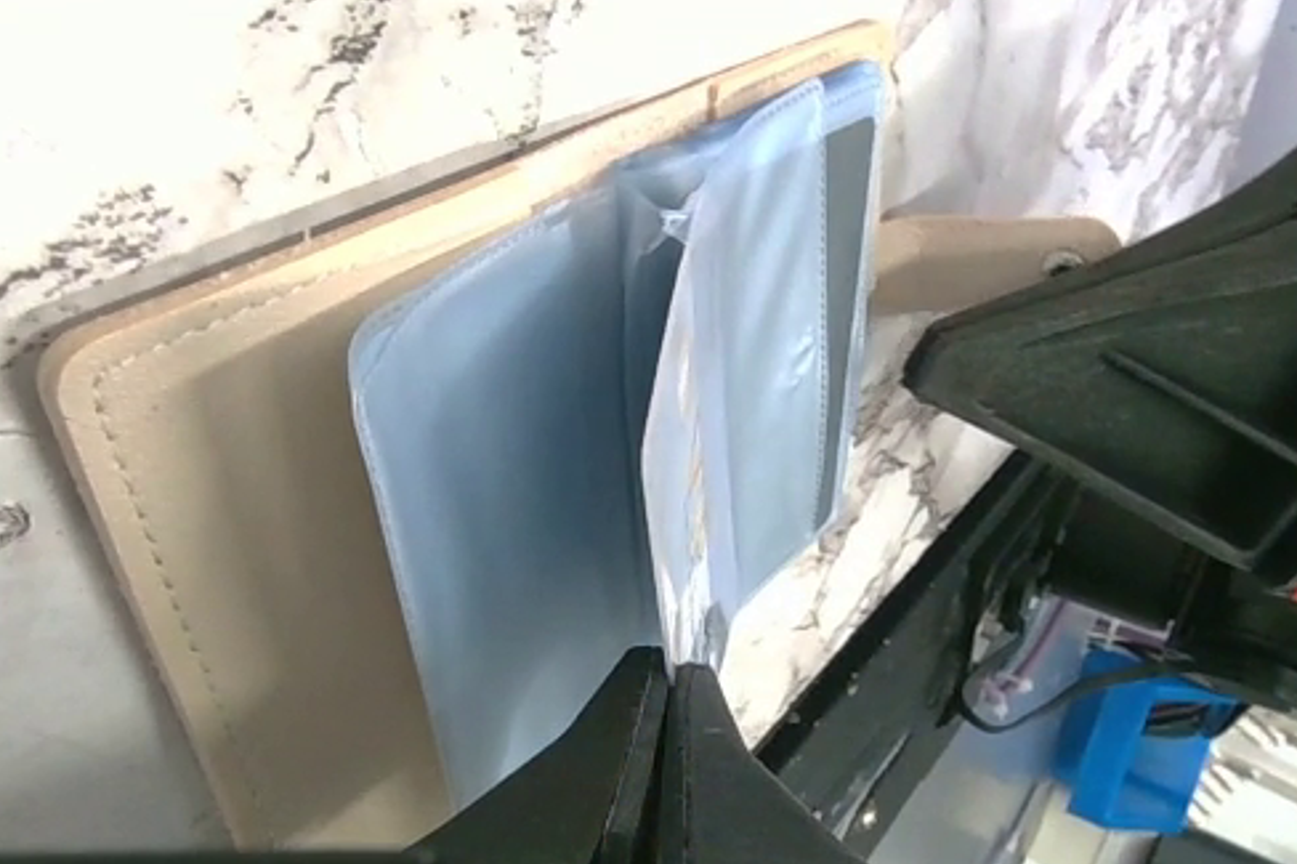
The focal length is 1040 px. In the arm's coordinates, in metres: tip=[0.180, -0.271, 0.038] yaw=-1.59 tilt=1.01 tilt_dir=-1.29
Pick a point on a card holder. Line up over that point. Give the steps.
Card holder: pixel (625, 386)
Where the gripper would land: (572, 648)
Gap right in the image: about 0.017 m
Gap up in the image: about 0.036 m
Image right, in the arm's axes = (cos(yaw), sin(yaw)) = (cos(-1.59), sin(-1.59)) = (-0.019, -1.000)
Image up, in the arm's axes = (-sin(yaw), cos(yaw)) = (1.000, -0.019)
Move = gap right * image right + gap up * image up = 0.017 * (-0.019, -1.000) + 0.036 * (1.000, -0.019) = (0.036, -0.018) m
Goal = tip + move = (0.180, -0.271) + (0.036, -0.018) = (0.216, -0.289) m
Length of the move = sqrt(0.036^2 + (-0.018)^2) = 0.040 m
Already lined up (within 0.02 m)? 0.040 >= 0.02, so no
